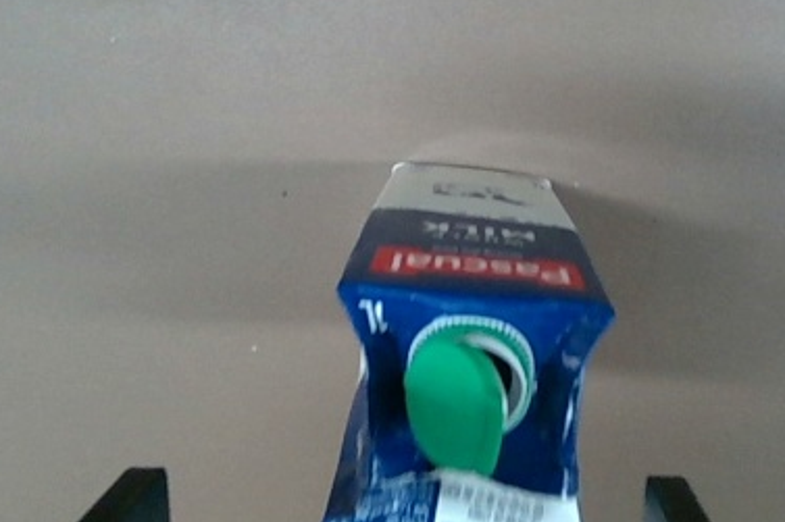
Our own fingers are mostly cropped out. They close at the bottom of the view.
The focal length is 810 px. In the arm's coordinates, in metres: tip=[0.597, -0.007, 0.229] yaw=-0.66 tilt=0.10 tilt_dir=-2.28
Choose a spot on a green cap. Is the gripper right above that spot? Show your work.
Green cap: at (457, 400)
Going straight down, the gripper lands at: (415, 454)
Offset right in the picture ≈ 0.010 m
Offset up in the picture ≈ 0.014 m
Picture right, in the arm's axes = (cos(yaw), sin(yaw)) = (cos(-0.66), sin(-0.66)) = (0.790, -0.613)
Picture up, in the arm's axes = (-sin(yaw), cos(yaw)) = (0.613, 0.790)
Move = offset right × picture right + offset up × picture up = 0.010 × (0.790, -0.613) + 0.014 × (0.613, 0.790) = (0.016, 0.005) m
New position = tip + move = (0.597, -0.007) + (0.016, 0.005) = (0.613, -0.002) m
Distance to move = √(0.016² + 0.005²) = 0.017 m
Lined up (within 0.02 m)? 0.017 < 0.02, so yes
